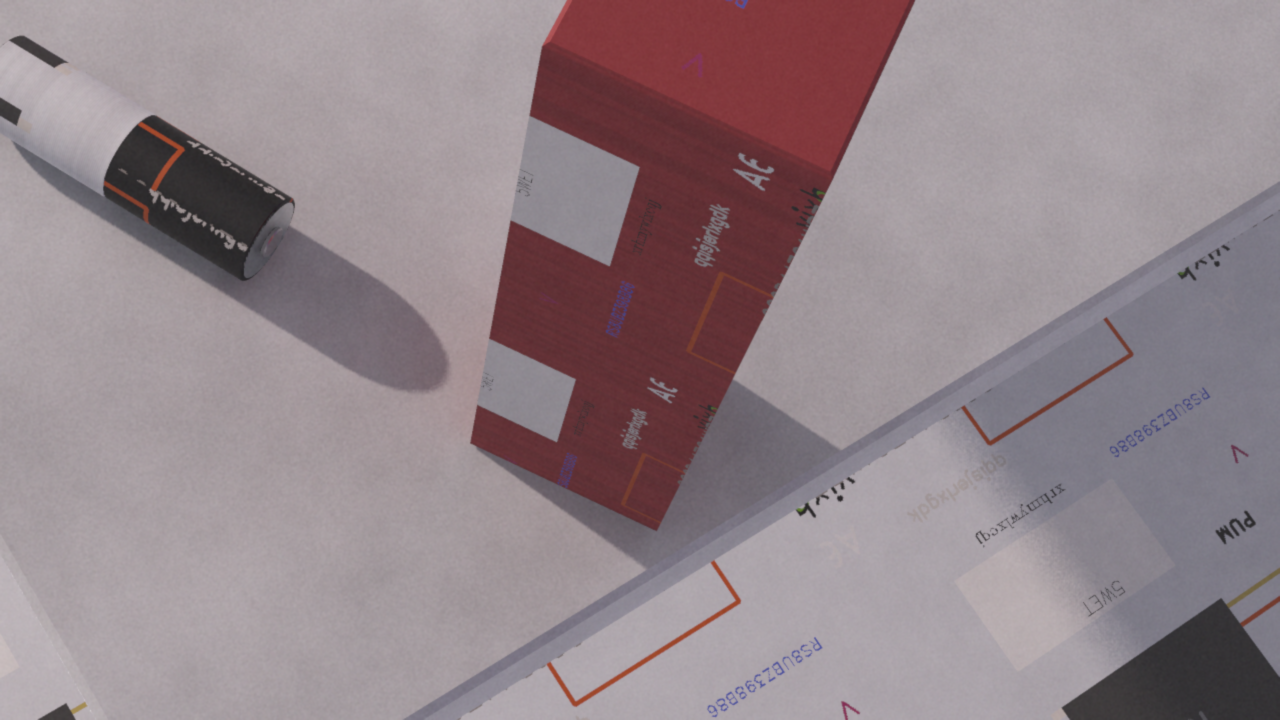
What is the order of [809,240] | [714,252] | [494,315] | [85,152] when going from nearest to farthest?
1. [714,252]
2. [494,315]
3. [85,152]
4. [809,240]

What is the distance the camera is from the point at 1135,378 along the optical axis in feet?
4.158

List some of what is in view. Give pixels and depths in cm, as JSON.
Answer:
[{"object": "box", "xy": [662, 224], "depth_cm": 32.7}]

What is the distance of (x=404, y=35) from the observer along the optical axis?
491mm

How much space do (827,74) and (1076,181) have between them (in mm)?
217

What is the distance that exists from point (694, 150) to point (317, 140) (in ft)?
0.640

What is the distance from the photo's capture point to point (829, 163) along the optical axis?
0.962 ft

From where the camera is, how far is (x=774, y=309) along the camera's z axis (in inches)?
18.84

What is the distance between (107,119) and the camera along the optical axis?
45.1cm

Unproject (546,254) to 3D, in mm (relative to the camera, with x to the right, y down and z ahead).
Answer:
(-16, -18, 355)

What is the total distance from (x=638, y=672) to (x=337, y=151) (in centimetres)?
72.3

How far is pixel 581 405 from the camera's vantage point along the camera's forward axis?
409mm

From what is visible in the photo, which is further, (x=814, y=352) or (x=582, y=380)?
(x=814, y=352)

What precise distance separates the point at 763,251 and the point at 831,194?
174 millimetres

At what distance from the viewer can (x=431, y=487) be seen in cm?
45.3

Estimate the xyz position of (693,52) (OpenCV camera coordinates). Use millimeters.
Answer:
(7, -43, 297)

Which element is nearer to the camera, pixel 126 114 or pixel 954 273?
pixel 126 114

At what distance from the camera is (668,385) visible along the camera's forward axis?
1.253ft
